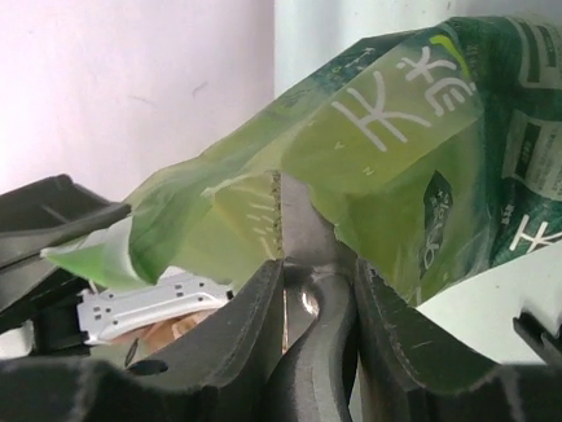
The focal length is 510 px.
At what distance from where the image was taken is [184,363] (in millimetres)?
74

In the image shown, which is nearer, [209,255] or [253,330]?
[253,330]

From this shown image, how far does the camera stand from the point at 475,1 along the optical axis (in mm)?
357

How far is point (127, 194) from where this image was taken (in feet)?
3.051

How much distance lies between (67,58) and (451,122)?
0.735 m

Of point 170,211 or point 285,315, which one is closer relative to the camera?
point 285,315

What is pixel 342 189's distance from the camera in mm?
168

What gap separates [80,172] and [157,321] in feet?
1.145

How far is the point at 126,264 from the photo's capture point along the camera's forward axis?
9.10 inches

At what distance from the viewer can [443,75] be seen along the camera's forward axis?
0.646ft

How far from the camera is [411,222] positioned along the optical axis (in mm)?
183

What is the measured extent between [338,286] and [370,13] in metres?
0.435

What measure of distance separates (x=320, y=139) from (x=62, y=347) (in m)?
0.581

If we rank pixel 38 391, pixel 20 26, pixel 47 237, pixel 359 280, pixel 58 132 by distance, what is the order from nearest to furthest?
pixel 38 391 → pixel 359 280 → pixel 47 237 → pixel 20 26 → pixel 58 132

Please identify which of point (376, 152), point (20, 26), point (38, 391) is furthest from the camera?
point (20, 26)

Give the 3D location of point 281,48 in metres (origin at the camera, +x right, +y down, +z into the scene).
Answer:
(0.002, -0.247, 0.770)

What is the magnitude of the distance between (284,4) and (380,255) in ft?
2.077

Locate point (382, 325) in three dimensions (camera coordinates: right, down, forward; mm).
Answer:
(18, 21, 91)

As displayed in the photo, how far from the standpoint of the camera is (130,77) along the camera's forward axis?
0.829m

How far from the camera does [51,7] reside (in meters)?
0.742

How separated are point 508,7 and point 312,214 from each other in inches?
10.33

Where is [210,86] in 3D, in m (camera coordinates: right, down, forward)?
(-0.120, -0.215, 0.882)

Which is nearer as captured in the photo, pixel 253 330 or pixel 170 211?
pixel 253 330
